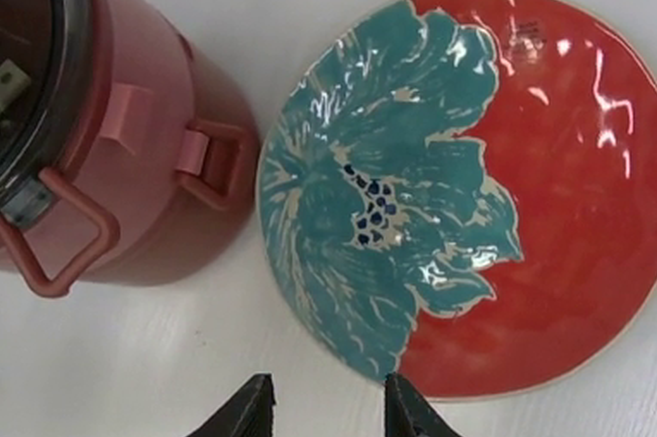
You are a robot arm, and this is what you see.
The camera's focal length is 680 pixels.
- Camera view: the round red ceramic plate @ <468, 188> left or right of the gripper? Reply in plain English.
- Relative to my fingers, the round red ceramic plate @ <468, 188> is on my right.
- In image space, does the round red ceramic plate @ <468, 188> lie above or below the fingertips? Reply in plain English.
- In the 2D image, the round red ceramic plate @ <468, 188> is above the fingertips.
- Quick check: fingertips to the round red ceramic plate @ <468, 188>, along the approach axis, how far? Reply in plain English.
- Projected onto the approach axis, the distance from the fingertips to the round red ceramic plate @ <468, 188> comes to 7.4 inches.
